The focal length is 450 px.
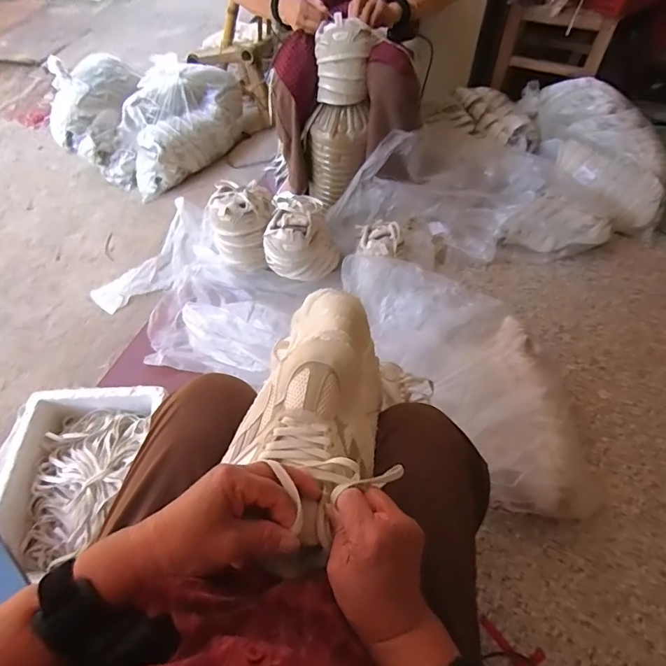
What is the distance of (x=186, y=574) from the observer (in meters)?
0.301

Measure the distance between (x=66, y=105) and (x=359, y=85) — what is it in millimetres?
1050

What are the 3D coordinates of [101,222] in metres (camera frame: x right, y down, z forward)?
(-0.766, -0.366, 1.482)

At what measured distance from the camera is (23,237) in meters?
1.464

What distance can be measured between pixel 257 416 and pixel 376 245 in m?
0.686

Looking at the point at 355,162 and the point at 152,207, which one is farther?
the point at 152,207

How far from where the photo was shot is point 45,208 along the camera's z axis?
1.573m

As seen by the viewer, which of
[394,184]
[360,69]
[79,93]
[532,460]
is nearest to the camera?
[532,460]

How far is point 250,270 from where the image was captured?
46.36 inches

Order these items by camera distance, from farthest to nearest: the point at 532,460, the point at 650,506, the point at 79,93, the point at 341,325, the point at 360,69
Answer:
the point at 79,93 > the point at 360,69 > the point at 650,506 > the point at 532,460 > the point at 341,325

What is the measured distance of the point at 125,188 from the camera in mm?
1567

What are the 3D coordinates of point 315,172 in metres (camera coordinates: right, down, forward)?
(-0.047, -0.442, 1.236)

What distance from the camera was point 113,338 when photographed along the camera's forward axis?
1145 millimetres

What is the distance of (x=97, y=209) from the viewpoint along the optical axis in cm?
153.6

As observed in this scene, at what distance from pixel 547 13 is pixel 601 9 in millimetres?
142

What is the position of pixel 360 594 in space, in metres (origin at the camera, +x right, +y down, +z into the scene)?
(0.020, 0.187, 0.321)

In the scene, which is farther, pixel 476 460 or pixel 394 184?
pixel 394 184

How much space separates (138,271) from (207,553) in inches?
42.97

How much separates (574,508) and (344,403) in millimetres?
599

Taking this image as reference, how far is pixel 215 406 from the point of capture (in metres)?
0.494

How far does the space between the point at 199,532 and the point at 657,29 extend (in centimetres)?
212.4

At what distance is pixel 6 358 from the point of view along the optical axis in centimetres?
115.7

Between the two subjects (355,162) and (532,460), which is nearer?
(532,460)
